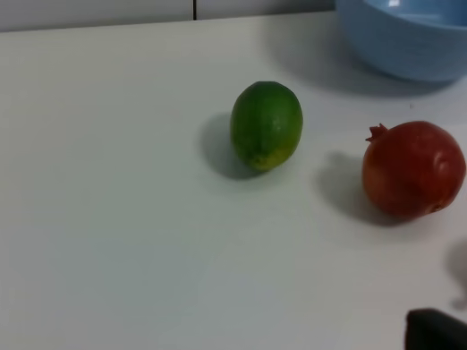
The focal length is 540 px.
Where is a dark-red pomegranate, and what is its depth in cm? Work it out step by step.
Position in the image: (413, 169)
Edges: (409, 122), (418, 217)
Span in the image = √((418 - 409)² + (217 - 122)²) = 95 px
True span ≈ 7.3 cm
Depth = focal length × true span / span in the image = 540 × 7.3 / 95 = 41.5 cm
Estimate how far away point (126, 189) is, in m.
0.475
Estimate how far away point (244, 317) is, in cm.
39.0
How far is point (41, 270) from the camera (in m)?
0.420
